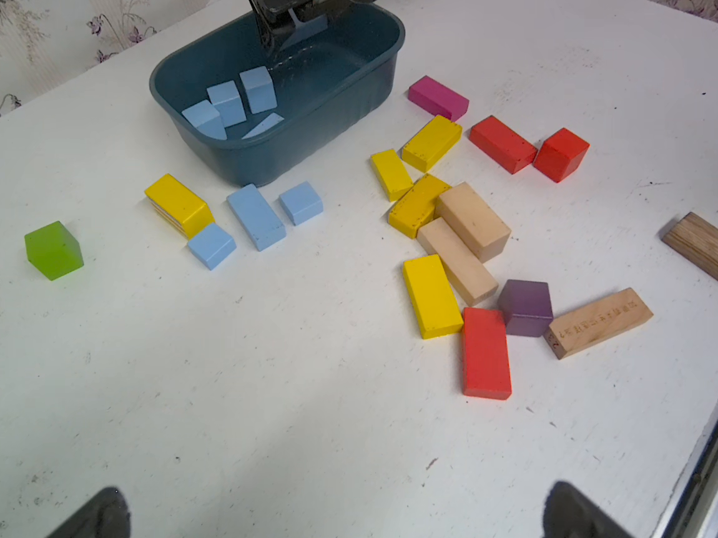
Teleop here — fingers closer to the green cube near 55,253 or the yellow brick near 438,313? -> For the green cube near 55,253 versus the yellow brick near 438,313, the item nearer the tool tip is the yellow brick.
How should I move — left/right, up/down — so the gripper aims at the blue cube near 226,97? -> Depth aside, aligning with the blue cube near 226,97 needs a move of 11.5 centimeters left and 3.8 centimeters up.
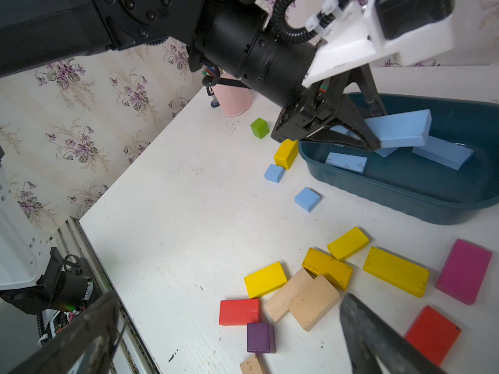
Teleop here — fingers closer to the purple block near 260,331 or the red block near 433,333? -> For the purple block near 260,331 versus the red block near 433,333, the item nearer the tool tip is the purple block.
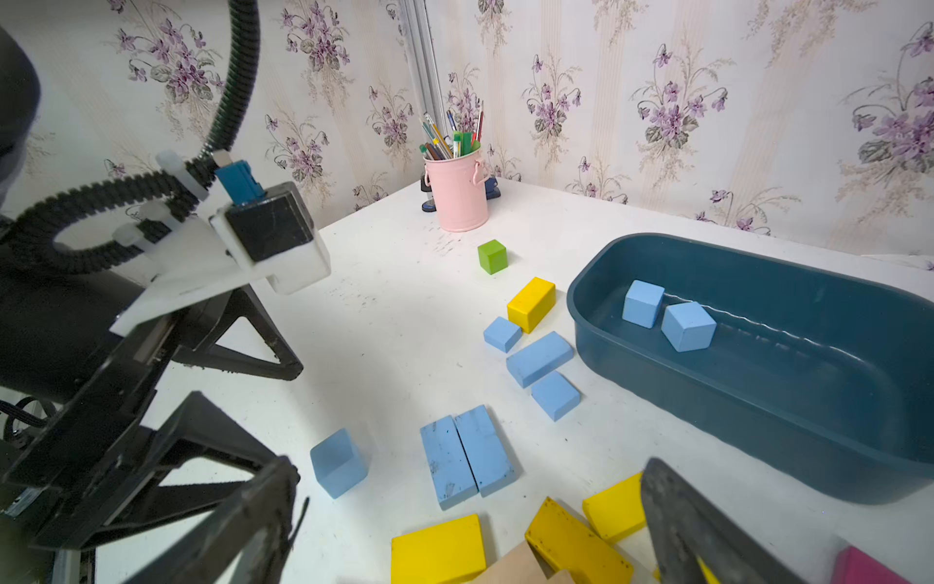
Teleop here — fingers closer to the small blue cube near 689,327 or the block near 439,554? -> For the small blue cube near 689,327 versus the block near 439,554, the item nearer the tool tip is the block.
